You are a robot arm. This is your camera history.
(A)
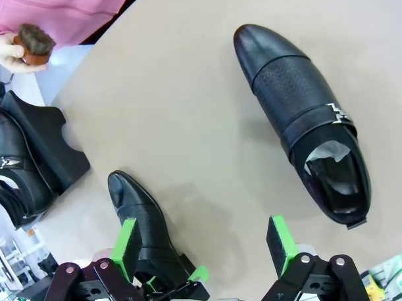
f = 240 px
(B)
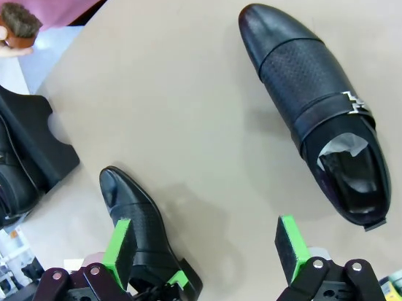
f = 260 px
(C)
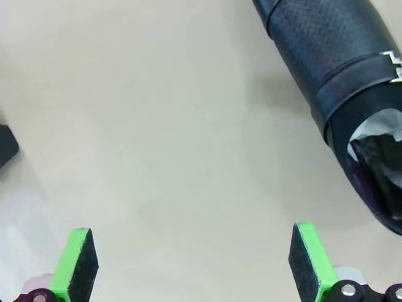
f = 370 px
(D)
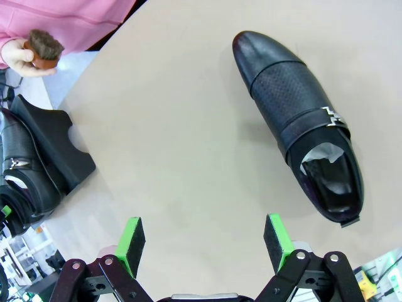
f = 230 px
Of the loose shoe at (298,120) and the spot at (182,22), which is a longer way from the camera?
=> Looks like the spot at (182,22).
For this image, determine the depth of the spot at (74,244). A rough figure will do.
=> I'd say 61 centimeters.
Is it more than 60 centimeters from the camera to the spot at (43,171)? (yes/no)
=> no
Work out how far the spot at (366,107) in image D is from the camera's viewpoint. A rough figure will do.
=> It's about 25 centimeters away.
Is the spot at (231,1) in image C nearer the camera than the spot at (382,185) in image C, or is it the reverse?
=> Should be the spot at (382,185) in image C.
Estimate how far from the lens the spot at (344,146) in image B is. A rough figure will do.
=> Estimated at 23 centimeters.
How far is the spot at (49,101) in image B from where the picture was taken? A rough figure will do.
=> It's about 47 centimeters away.
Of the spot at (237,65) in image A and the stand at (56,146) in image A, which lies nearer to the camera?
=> Should be the spot at (237,65) in image A.
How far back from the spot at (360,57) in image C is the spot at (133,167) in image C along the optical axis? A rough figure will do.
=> The spot at (133,167) in image C sits 18 centimeters further back.
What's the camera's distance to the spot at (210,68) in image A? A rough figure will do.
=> 33 centimeters or so.
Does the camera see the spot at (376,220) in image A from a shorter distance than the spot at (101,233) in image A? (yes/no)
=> yes
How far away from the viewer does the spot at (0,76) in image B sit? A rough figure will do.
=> It's about 201 centimeters away.
